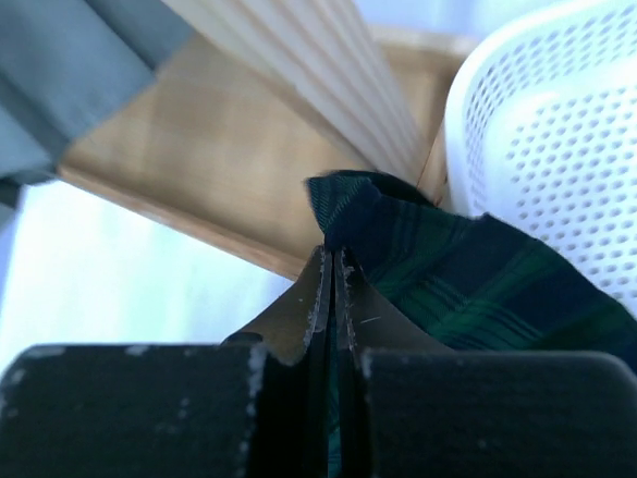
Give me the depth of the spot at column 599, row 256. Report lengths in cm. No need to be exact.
32cm
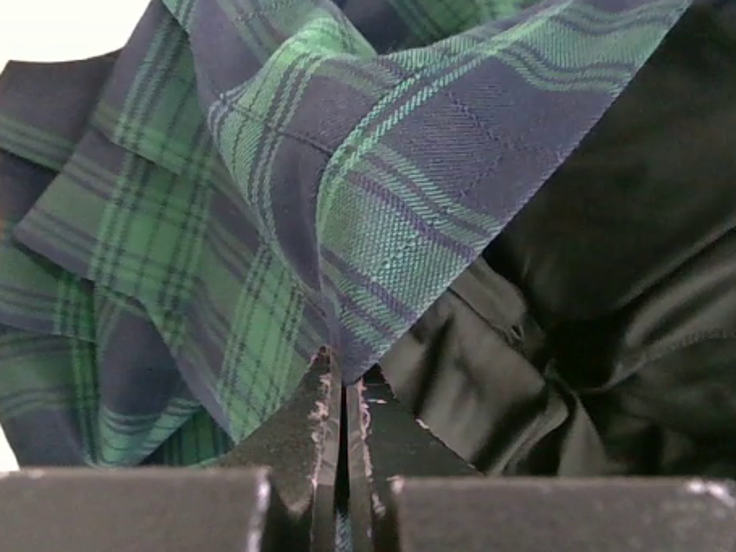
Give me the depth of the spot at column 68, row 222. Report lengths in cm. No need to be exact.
25cm
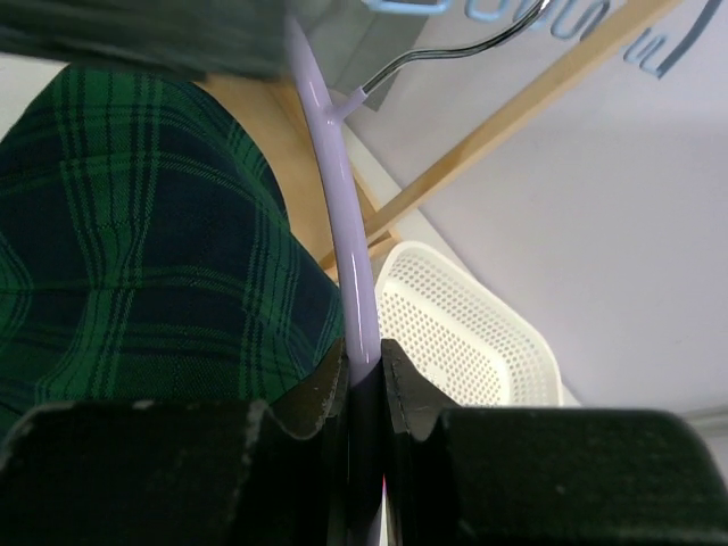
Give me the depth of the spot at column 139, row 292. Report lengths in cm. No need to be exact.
17cm
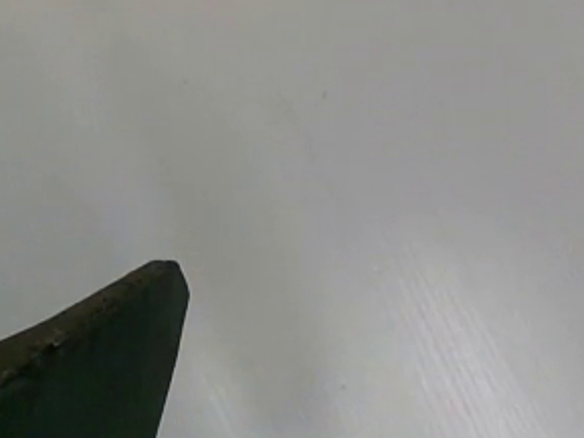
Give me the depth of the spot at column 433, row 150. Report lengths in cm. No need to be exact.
40cm
